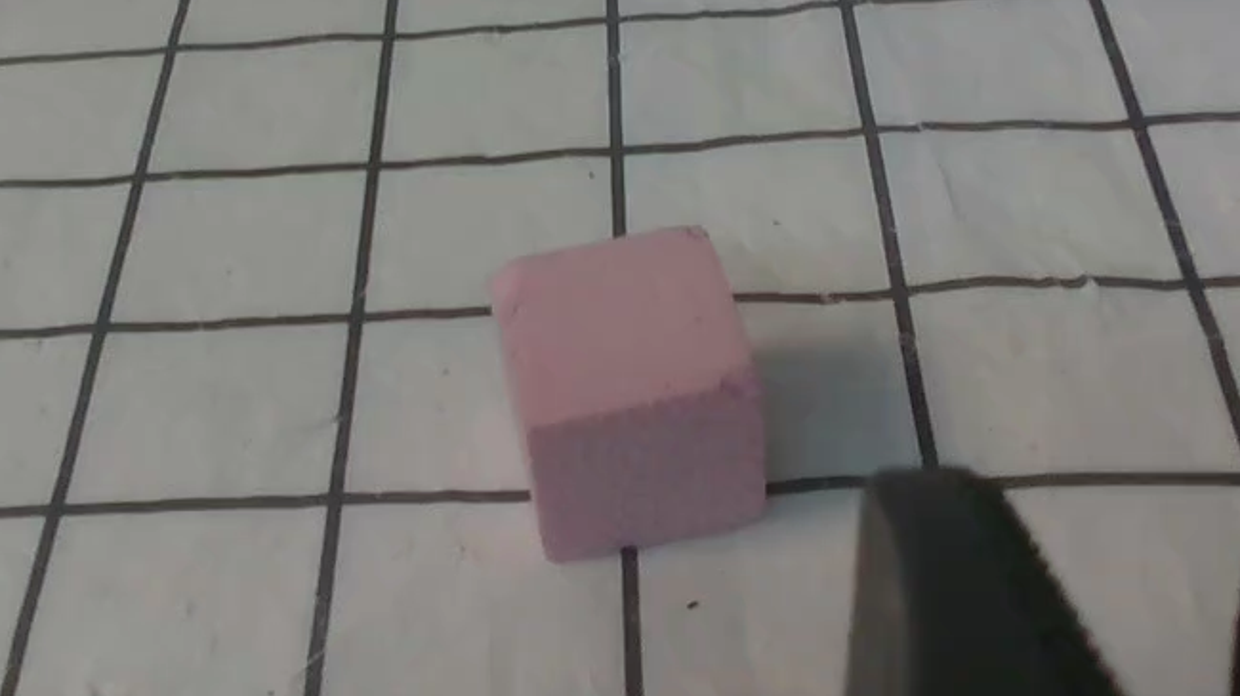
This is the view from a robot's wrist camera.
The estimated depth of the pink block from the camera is 247mm.
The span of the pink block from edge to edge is 34mm.
